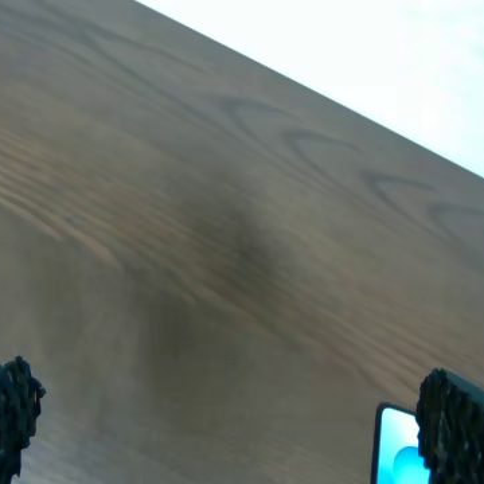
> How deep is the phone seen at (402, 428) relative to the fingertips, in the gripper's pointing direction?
approximately 21 centimetres
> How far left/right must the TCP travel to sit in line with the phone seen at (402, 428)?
16 centimetres to the right
